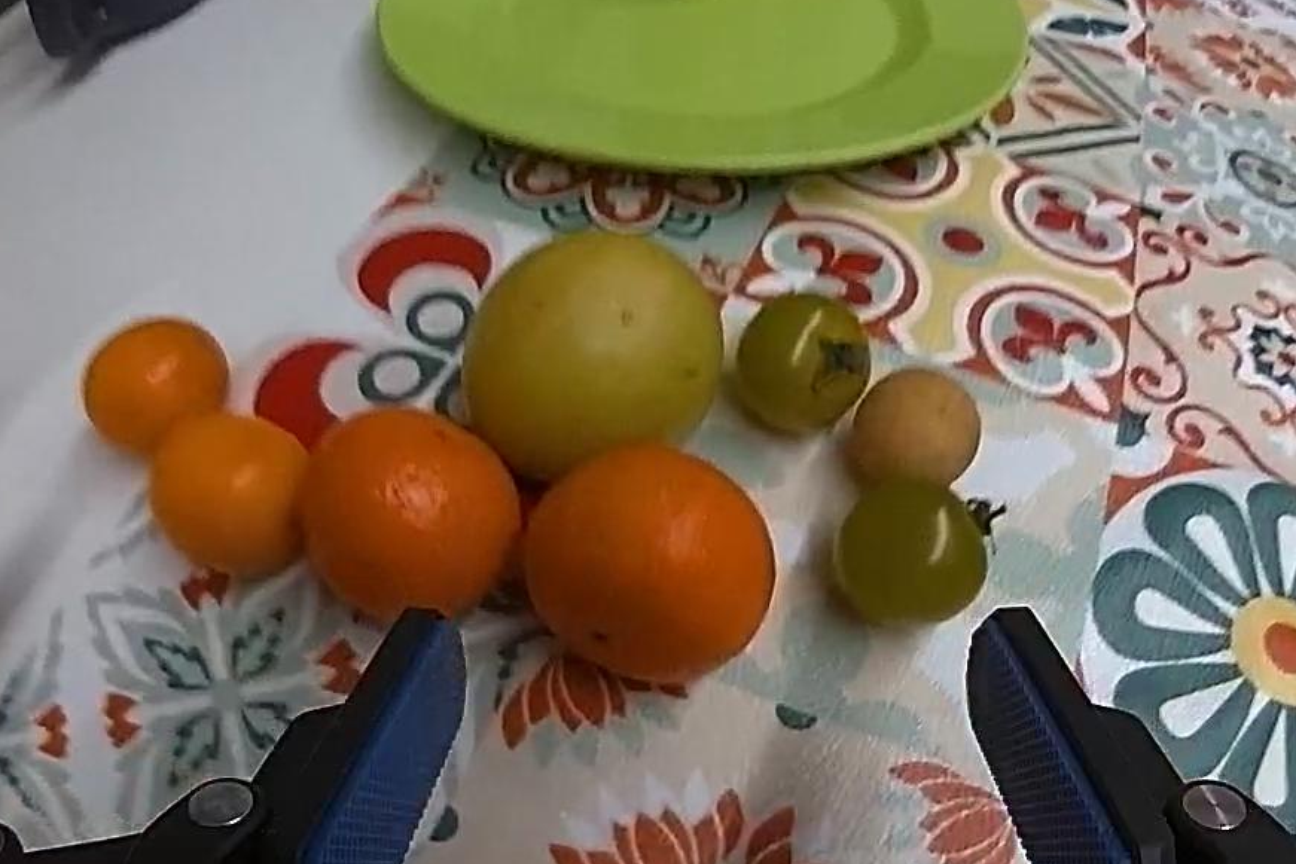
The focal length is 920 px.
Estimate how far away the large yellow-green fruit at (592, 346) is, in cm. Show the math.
Actual span ≈ 5.0 cm
Endpoints: (461, 388), (720, 307)
Span in the image = sqrt((720 - 461)^2 + (388 - 307)^2) = 271 px
Depth = focal length * actual span / span in the image = 920 * 5.0 / 271 = 17.0 cm
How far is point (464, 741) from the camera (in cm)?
15.2
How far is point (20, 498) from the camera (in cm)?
17.3
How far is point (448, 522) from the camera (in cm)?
14.6
